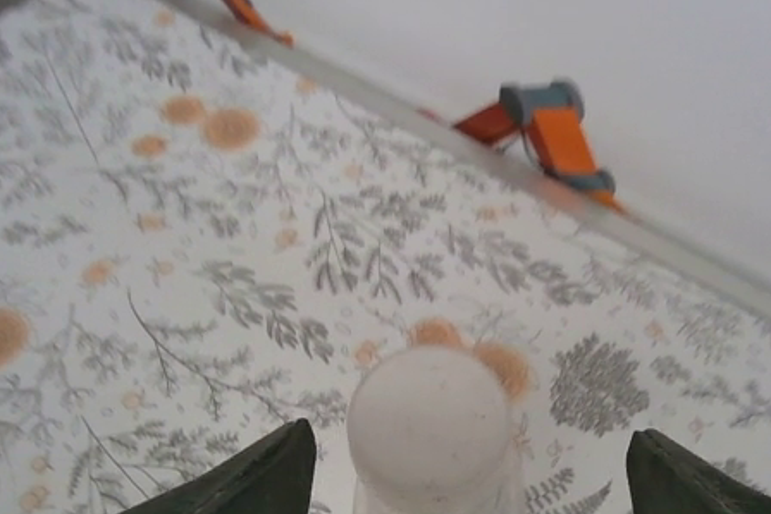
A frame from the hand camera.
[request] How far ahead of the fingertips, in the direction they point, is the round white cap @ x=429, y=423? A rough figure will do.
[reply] It's 0.01 m.
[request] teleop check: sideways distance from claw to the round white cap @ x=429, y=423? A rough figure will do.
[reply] Close to 0.01 m left.
